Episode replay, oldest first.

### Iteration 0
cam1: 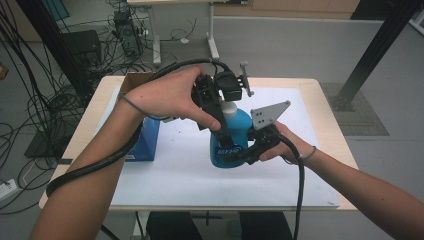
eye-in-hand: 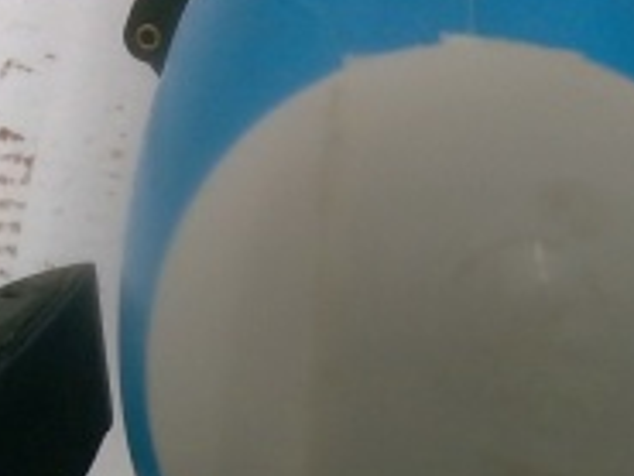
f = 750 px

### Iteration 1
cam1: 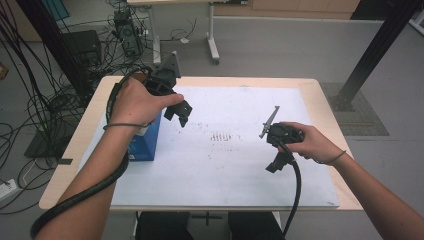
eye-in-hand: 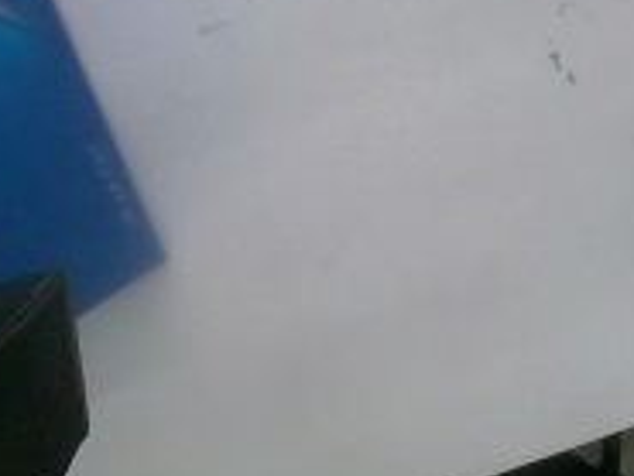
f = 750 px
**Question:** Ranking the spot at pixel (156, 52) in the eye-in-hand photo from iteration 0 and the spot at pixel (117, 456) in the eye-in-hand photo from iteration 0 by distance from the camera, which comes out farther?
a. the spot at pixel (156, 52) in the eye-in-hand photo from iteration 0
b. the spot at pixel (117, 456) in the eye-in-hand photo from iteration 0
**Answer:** b.

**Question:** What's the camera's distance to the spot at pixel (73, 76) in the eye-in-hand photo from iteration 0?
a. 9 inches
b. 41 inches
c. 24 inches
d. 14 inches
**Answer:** d.

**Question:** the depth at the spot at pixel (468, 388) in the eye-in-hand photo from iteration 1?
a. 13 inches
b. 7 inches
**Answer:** a.

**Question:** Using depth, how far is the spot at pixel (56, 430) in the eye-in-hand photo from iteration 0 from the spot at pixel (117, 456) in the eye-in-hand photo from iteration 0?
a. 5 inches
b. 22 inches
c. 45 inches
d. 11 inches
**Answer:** d.

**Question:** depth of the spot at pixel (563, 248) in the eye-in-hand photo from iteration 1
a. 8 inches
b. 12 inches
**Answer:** b.

